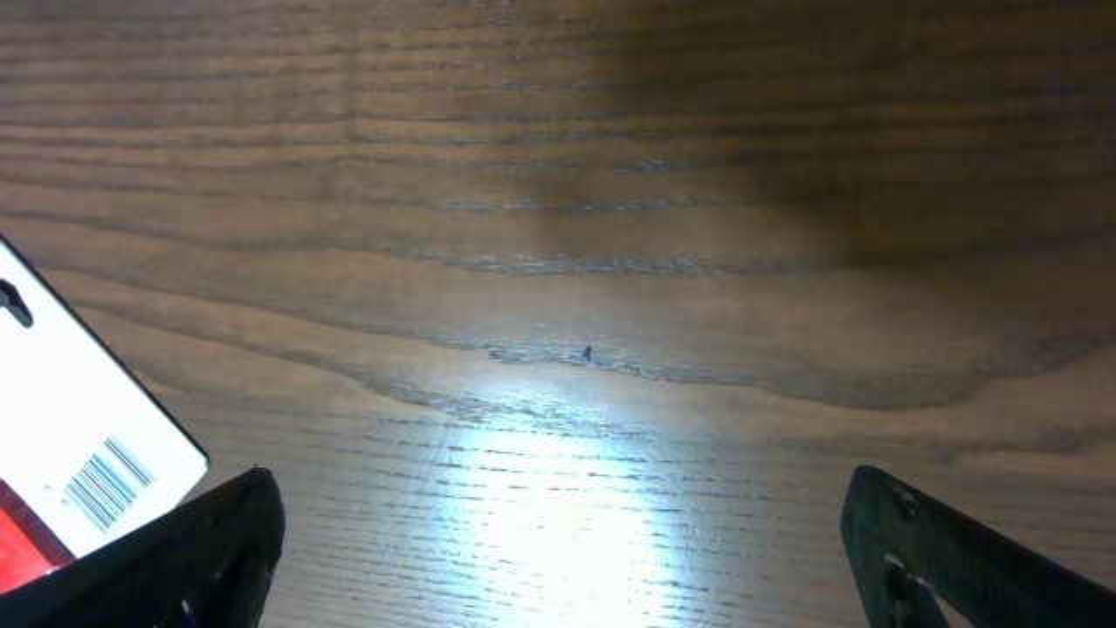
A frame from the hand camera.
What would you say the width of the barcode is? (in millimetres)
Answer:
I'd estimate 22 millimetres.
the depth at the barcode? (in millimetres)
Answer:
The depth is 203 millimetres.
